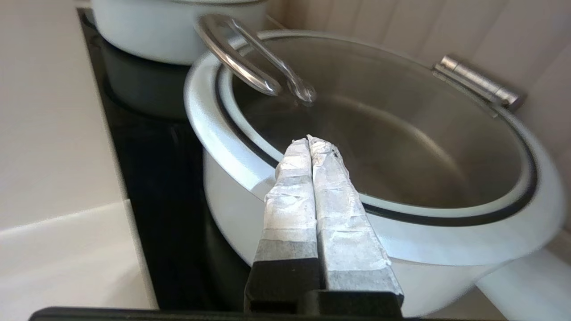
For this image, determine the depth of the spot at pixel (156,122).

37.9 centimetres

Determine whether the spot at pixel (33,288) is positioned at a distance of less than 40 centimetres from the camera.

yes

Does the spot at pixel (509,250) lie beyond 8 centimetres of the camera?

yes

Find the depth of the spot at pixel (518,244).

17.2 centimetres

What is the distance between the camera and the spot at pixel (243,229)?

22.3 centimetres

